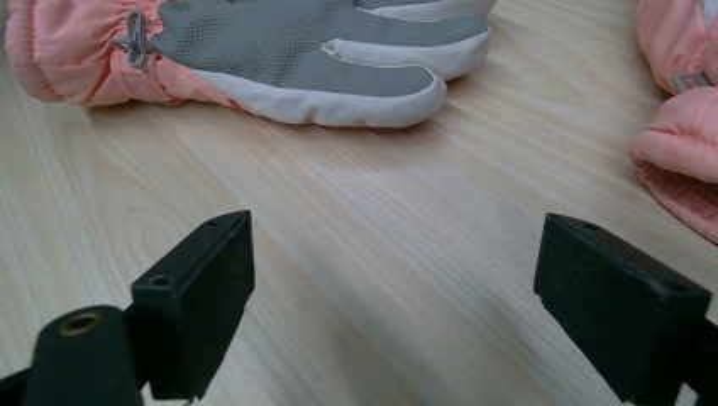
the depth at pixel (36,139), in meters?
approximately 0.19 meters
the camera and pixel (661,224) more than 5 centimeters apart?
yes
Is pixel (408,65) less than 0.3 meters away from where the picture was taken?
yes
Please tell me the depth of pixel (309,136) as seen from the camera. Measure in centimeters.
approximately 17 centimeters
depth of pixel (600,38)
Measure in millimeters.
approximately 171 millimeters
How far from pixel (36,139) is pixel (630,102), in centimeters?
approximately 28 centimeters
